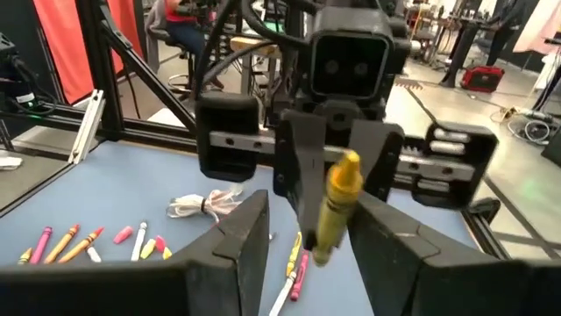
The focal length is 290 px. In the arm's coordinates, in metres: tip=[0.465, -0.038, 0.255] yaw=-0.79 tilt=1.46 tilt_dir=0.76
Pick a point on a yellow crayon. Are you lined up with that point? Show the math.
Yellow crayon: pixel (149, 247)
Where the gripper would land if lowered vertically: below the picture
Gap right in the picture ≈ -0.152 m
Gap up in the picture ≈ 0.194 m
Picture right, in the arm's axes = (cos(yaw), sin(yaw)) = (cos(-0.79), sin(-0.79)) = (0.704, -0.710)
Picture up, in the arm's axes = (-sin(yaw), cos(yaw)) = (0.710, 0.704)
Move = gap right × picture right + gap up × picture up = -0.152 × (0.704, -0.710) + 0.194 × (0.710, 0.704) = (0.031, 0.244) m
Target = tip + move = (0.465, -0.038) + (0.031, 0.244) = (0.496, 0.206) m
Distance to move = √(0.031² + 0.244²) = 0.246 m
Lined up (within 0.02 m)? 0.246 ≥ 0.02, so no
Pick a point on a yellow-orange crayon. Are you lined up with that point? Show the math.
Yellow-orange crayon: pixel (68, 235)
Where the gripper would land if lowered vertically: below the picture
Gap right in the picture ≈ -0.262 m
Gap up in the picture ≈ 0.200 m
Picture right, in the arm's axes = (cos(yaw), sin(yaw)) = (cos(-0.79), sin(-0.79)) = (0.704, -0.710)
Picture up, in the arm's axes = (-sin(yaw), cos(yaw)) = (0.710, 0.704)
Move = gap right × picture right + gap up × picture up = -0.262 × (0.704, -0.710) + 0.200 × (0.710, 0.704) = (-0.042, 0.327) m
Target = tip + move = (0.465, -0.038) + (-0.042, 0.327) = (0.423, 0.289) m
Distance to move = √((-0.042)² + 0.327²) = 0.330 m
Lined up (within 0.02 m)? 0.330 ≥ 0.02, so no
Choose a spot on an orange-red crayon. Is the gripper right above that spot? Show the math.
Orange-red crayon: pixel (92, 236)
Where the gripper would land if lowered vertically: below the picture
Gap right in the picture ≈ -0.229 m
Gap up in the picture ≈ 0.199 m
Picture right, in the arm's axes = (cos(yaw), sin(yaw)) = (cos(-0.79), sin(-0.79)) = (0.704, -0.710)
Picture up, in the arm's axes = (-sin(yaw), cos(yaw)) = (0.710, 0.704)
Move = gap right × picture right + gap up × picture up = -0.229 × (0.704, -0.710) + 0.199 × (0.710, 0.704) = (-0.020, 0.303) m
Target = tip + move = (0.465, -0.038) + (-0.020, 0.303) = (0.445, 0.265) m
Distance to move = √((-0.020)² + 0.303²) = 0.304 m
Lined up (within 0.02 m)? 0.304 ≥ 0.02, so no
